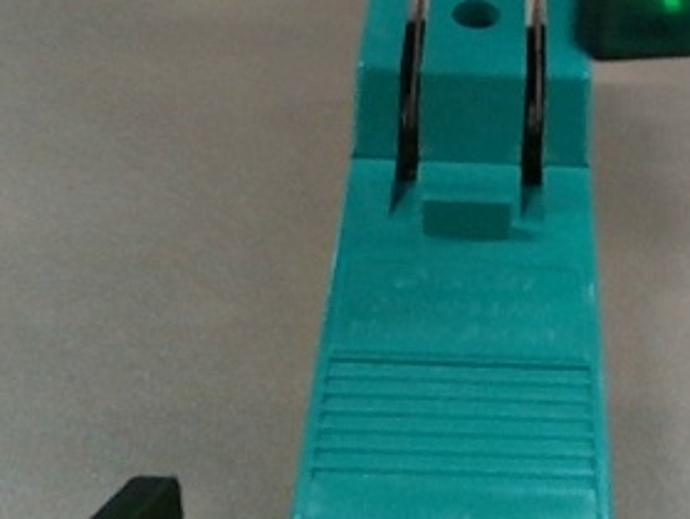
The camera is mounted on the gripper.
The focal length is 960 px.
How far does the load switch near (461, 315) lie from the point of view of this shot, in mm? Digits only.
151

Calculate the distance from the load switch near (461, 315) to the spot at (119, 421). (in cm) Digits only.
6.7

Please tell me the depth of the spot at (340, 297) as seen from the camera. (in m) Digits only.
0.154

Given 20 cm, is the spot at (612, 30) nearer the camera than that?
yes

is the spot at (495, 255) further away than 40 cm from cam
no

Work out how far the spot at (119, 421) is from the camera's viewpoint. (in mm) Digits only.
180

